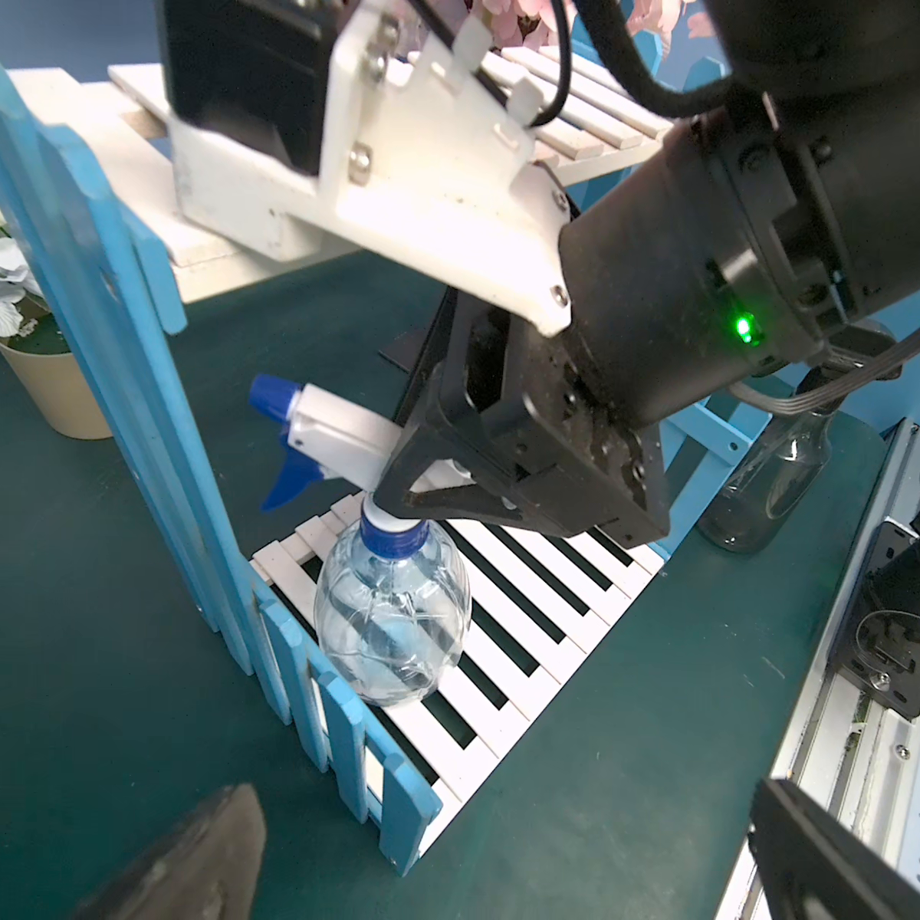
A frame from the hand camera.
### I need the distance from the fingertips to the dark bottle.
Around 37.7 cm.

